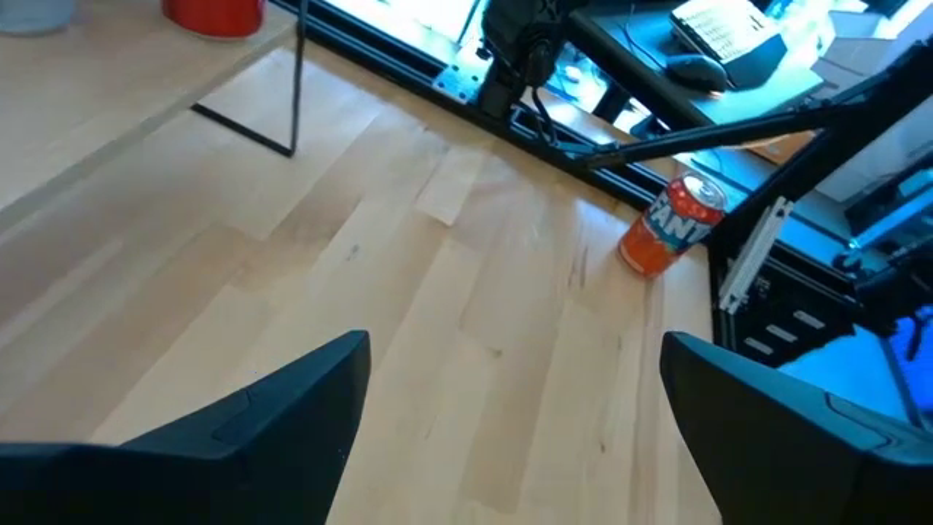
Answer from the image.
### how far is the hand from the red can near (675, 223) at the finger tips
17.6 inches

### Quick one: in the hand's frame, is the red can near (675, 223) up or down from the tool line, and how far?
down 2.8 inches

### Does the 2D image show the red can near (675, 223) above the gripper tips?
yes

